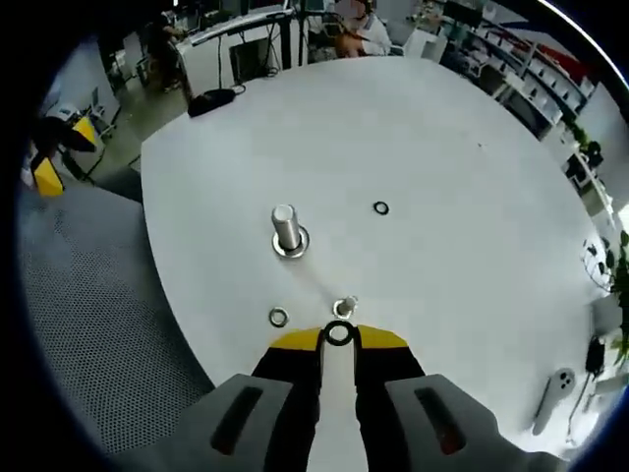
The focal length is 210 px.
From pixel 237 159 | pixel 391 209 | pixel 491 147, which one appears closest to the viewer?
pixel 391 209

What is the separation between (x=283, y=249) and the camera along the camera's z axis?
0.202 metres

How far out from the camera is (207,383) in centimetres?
14.9

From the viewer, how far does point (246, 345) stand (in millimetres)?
173

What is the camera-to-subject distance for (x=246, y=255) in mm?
212

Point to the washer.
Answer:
[339,333]

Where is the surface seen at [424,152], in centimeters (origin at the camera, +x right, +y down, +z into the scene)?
(15.8, -13.9, 29.9)

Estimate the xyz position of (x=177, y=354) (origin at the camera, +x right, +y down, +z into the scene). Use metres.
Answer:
(-0.169, 0.132, 0.159)

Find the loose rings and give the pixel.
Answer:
(278, 318)

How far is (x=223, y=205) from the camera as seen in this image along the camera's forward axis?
0.237 meters

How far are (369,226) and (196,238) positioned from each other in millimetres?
208

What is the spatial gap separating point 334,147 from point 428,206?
6.26 inches

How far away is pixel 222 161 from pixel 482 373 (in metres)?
0.460

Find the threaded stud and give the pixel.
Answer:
(345, 306)

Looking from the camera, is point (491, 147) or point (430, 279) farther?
point (491, 147)

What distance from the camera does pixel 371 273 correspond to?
0.212 m

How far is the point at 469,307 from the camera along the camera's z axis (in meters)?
0.198

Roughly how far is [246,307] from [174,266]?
0.357ft

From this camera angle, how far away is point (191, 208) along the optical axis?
0.232 meters

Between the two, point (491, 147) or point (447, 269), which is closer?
point (447, 269)

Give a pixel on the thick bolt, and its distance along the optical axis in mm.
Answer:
(287,230), 167 mm
